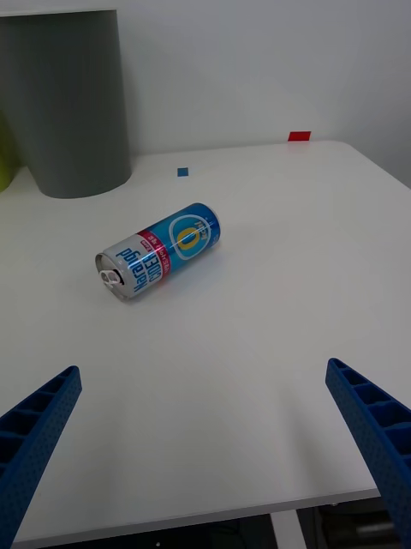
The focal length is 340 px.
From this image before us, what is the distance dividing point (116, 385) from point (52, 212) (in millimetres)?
327

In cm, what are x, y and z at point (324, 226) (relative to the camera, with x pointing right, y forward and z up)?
(15.5, 42.5, 6.3)

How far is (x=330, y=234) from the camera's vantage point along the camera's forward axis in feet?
1.346

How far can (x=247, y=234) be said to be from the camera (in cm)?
41.9

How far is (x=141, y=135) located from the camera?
2.105 feet

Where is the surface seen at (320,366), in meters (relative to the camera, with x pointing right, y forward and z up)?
(0.093, 0.264, -0.070)

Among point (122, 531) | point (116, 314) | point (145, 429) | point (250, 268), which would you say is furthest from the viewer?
point (250, 268)

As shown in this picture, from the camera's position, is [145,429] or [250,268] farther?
[250,268]

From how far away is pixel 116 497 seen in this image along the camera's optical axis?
0.198 meters

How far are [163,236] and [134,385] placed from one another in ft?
0.475

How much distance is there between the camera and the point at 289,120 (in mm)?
653

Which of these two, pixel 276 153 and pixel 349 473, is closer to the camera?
pixel 349 473

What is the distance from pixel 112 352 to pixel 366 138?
0.677 metres

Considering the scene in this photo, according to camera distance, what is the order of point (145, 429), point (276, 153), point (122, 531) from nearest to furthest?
point (122, 531), point (145, 429), point (276, 153)

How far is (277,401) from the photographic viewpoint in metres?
0.242

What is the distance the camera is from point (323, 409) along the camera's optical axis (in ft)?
0.772

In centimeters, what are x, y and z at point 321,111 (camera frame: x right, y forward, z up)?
(23.2, 64.8, 32.0)

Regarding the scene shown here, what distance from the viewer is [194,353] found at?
27.9 cm

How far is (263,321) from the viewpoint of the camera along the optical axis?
0.996 feet

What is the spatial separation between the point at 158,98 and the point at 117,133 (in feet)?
0.498

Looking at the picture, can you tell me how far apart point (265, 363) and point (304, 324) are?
5.7 centimetres

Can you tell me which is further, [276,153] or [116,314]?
[276,153]

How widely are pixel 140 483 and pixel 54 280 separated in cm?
23.5
